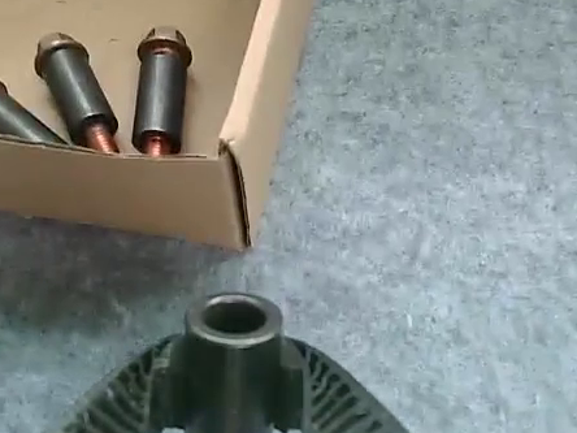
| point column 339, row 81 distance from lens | 9.3 inches |
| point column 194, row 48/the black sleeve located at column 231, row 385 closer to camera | the black sleeve located at column 231, row 385 |
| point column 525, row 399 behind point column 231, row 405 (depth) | 2.7 inches |
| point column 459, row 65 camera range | 9.4 inches |
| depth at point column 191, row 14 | 9.9 inches |
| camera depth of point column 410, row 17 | 9.8 inches |
